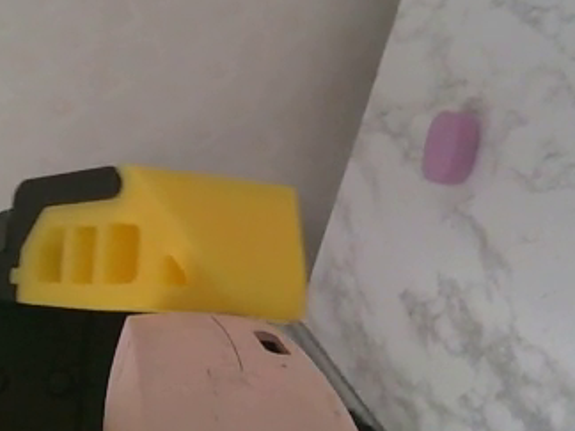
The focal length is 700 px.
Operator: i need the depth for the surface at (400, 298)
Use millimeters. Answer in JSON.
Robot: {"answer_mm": 641}
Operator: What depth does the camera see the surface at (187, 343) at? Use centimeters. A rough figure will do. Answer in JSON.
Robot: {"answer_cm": 8}
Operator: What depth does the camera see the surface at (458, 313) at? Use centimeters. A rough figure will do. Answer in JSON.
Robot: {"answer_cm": 57}
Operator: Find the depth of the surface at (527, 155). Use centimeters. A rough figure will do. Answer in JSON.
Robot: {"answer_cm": 53}
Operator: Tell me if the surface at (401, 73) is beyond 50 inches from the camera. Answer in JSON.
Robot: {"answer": false}
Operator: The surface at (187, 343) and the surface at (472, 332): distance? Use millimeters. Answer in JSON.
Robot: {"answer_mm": 504}
